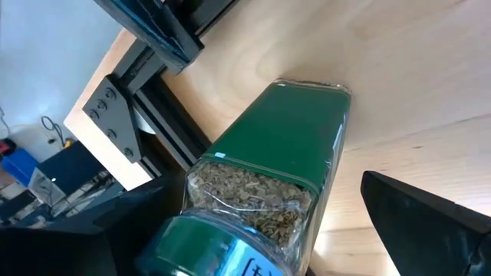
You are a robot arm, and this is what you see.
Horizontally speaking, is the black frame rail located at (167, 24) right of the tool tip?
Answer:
no
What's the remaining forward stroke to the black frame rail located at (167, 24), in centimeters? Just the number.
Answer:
3.4
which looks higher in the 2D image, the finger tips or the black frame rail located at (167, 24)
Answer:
the black frame rail located at (167, 24)
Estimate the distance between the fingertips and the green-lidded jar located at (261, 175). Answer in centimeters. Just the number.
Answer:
3.1
